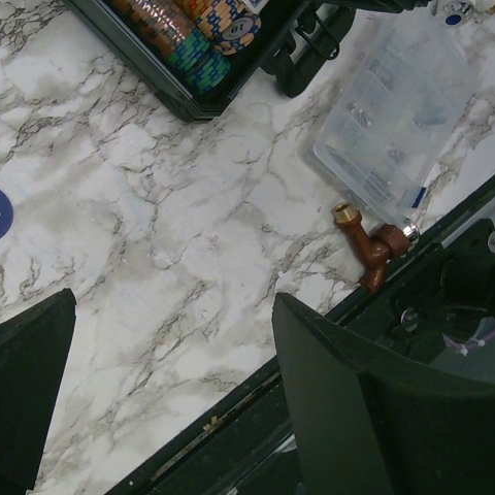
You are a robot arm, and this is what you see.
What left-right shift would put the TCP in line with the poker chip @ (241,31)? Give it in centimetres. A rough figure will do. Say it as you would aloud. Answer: five centimetres right
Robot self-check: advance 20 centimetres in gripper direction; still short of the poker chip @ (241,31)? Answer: yes
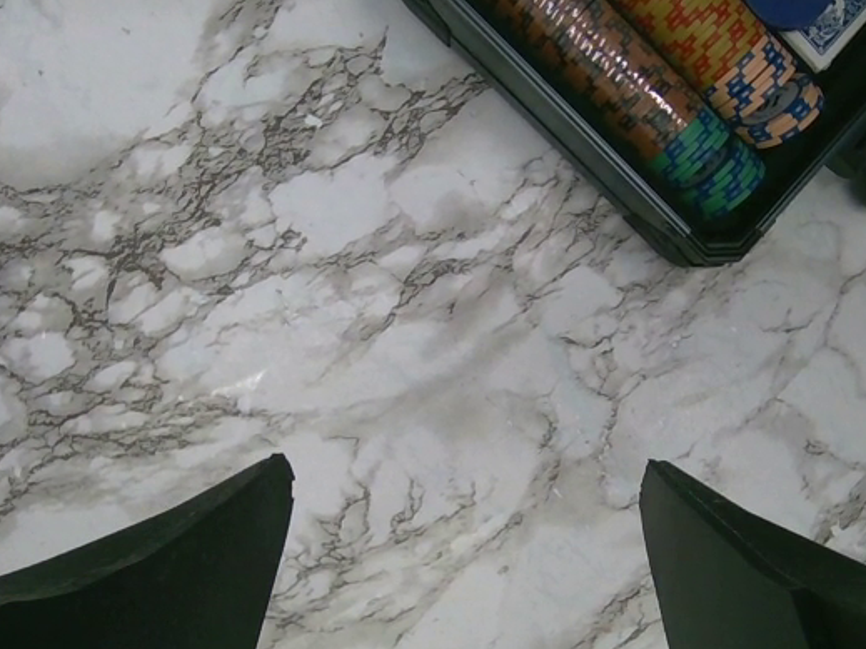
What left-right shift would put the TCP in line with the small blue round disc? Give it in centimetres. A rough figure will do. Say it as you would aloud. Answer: fourteen centimetres right
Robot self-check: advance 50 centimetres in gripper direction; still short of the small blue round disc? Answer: no
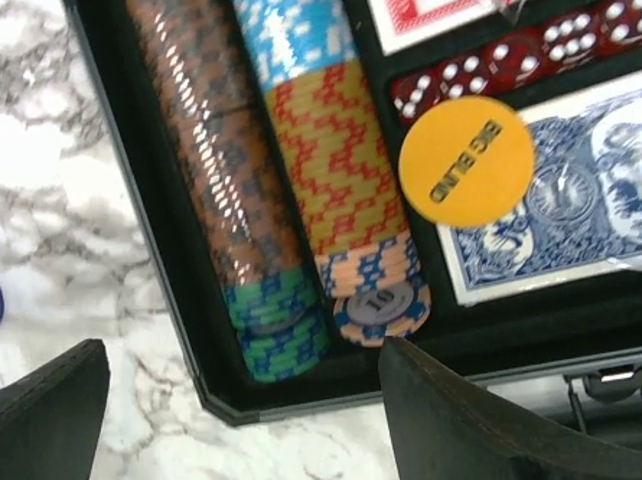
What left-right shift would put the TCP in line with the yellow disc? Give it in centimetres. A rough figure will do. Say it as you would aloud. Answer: eight centimetres right
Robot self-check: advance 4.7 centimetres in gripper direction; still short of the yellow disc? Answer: yes
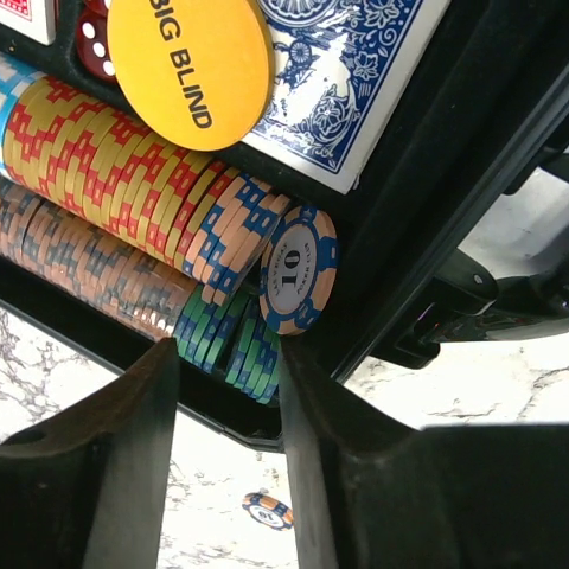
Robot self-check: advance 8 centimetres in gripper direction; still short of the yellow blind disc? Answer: no
